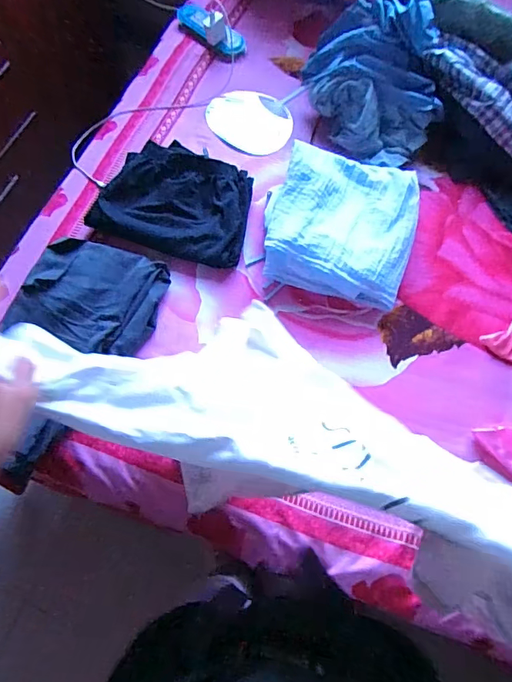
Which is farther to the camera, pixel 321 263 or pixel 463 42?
pixel 463 42

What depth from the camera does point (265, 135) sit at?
3.745ft

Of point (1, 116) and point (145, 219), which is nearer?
point (145, 219)

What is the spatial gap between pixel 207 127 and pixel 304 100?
10.01 inches

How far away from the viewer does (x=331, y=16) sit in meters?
1.26

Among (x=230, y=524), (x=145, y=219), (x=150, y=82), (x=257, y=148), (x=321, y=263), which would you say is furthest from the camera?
(x=150, y=82)

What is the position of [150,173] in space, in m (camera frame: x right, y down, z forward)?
(-0.234, -0.372, 0.996)

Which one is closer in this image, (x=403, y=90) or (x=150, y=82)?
(x=403, y=90)

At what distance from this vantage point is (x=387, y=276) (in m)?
0.87

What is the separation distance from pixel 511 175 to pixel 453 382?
21.15 inches

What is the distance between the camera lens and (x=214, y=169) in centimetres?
99.6

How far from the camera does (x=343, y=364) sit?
848 millimetres

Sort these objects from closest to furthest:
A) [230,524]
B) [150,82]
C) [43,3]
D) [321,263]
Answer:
[230,524] → [321,263] → [150,82] → [43,3]

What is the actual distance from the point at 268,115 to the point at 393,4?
36.4 centimetres

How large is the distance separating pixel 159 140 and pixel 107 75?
0.92m

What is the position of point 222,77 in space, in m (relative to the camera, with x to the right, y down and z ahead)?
(-0.093, -0.722, 1.226)

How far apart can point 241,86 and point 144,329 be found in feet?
2.50

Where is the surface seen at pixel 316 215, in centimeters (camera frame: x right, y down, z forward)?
(12.2, -25.1, 90.3)

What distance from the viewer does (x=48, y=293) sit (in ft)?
2.89

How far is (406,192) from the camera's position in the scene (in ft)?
3.06

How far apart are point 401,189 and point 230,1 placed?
0.94 meters

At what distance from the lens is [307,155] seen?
93.9 centimetres

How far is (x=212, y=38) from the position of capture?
1.21 meters
